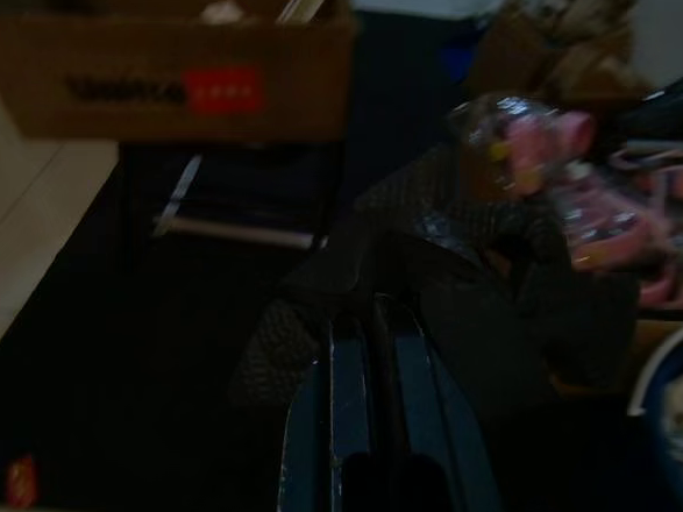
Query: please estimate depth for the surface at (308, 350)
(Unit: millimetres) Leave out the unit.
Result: 123
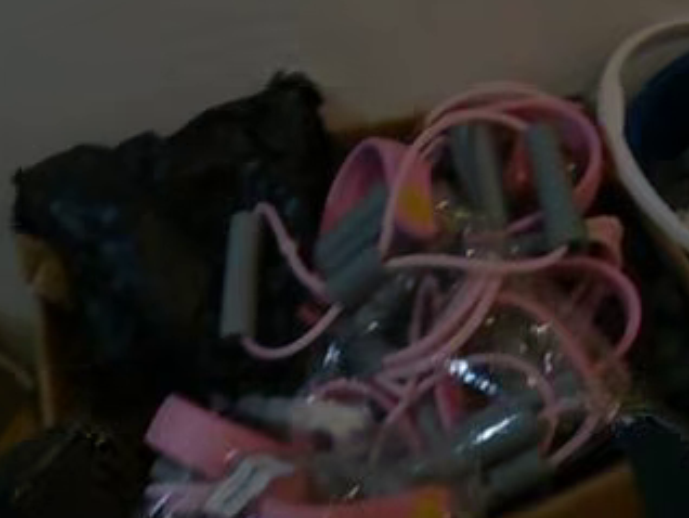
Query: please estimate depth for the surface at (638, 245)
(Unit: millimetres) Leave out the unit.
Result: 719
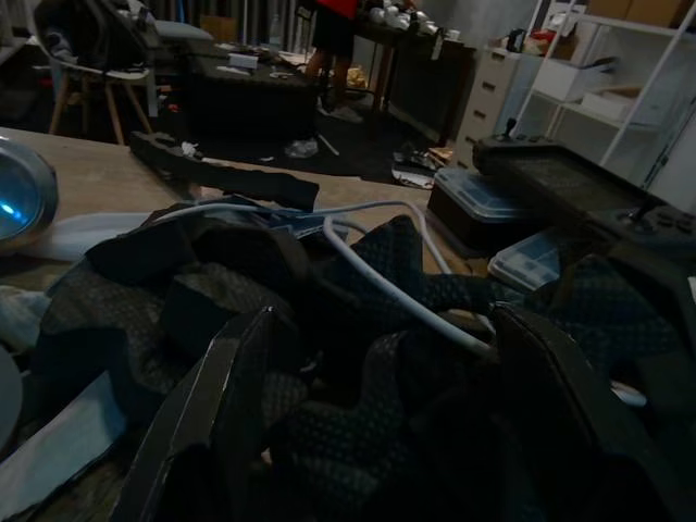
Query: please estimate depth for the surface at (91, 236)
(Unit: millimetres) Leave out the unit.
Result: 266
